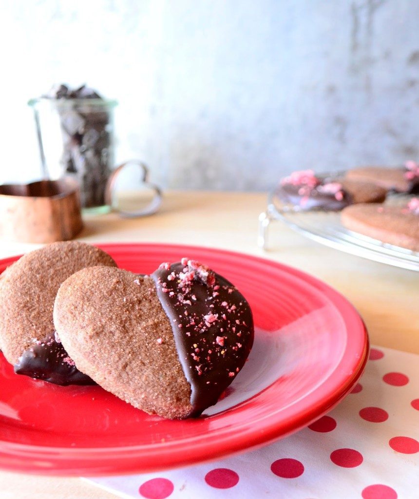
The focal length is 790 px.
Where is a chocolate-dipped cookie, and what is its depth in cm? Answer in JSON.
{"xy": [155, 335], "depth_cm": 34.5}
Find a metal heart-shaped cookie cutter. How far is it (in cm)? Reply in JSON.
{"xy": [143, 181], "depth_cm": 61.5}
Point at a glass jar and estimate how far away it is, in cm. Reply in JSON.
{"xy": [77, 143], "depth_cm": 58.5}
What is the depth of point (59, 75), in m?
0.695
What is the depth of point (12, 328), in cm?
36.1
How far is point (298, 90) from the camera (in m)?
0.695
